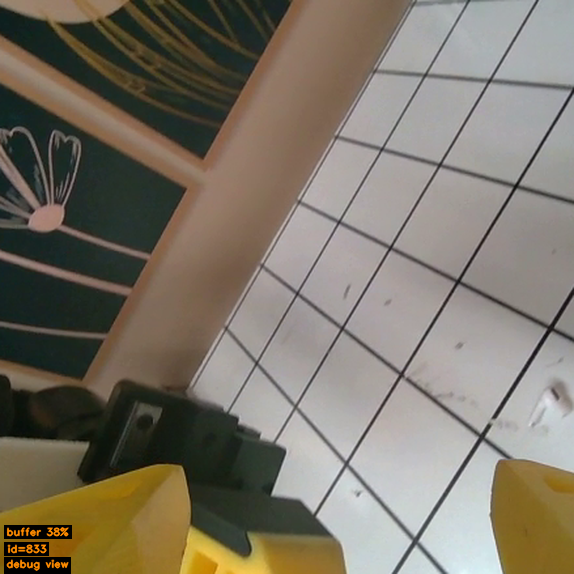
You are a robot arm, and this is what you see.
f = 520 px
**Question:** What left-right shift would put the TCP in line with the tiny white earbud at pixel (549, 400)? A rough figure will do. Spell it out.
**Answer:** sixteen centimetres right

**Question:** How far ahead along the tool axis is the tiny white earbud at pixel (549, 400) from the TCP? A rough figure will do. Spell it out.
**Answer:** twenty-four centimetres

